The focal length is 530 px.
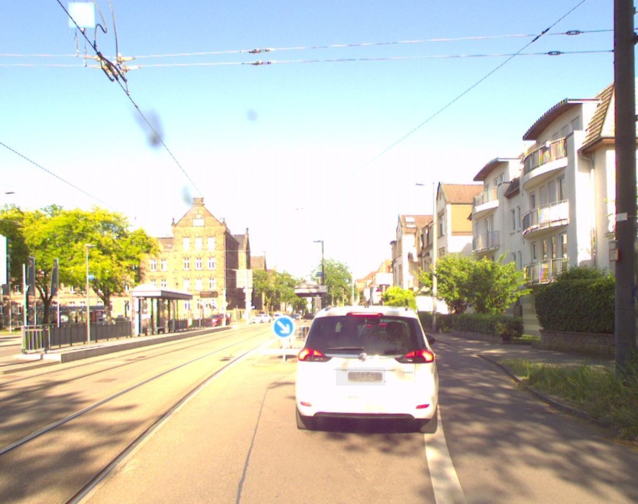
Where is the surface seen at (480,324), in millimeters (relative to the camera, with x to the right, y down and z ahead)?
(7873, 3534, 25445)

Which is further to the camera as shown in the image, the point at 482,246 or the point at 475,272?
the point at 482,246

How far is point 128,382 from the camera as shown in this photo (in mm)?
12145

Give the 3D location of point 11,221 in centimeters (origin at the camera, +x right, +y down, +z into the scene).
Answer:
(-3240, -295, 5821)

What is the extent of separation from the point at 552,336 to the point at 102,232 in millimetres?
48028

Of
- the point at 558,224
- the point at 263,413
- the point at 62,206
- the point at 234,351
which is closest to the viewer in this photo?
the point at 263,413

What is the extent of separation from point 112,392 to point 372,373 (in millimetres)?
6624

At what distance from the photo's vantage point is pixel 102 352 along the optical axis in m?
21.0

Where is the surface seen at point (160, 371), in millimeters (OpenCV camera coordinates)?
(-4316, 3275, 14509)

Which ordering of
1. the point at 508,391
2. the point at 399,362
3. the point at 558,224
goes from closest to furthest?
the point at 399,362 → the point at 508,391 → the point at 558,224

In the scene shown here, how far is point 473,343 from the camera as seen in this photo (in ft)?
77.0

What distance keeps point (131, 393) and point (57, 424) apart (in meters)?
2.72

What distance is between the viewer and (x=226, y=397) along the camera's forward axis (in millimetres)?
9515

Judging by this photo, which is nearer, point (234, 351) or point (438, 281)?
point (234, 351)

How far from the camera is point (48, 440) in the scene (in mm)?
6568

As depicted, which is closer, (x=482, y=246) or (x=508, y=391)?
(x=508, y=391)

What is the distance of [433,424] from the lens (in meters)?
6.25

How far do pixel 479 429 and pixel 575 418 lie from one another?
185 cm

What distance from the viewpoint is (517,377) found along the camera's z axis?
11.8 meters

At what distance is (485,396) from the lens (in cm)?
956

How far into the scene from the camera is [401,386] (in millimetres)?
6169

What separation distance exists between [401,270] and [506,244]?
35.0m

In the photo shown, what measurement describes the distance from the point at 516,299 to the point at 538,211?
4.61 meters
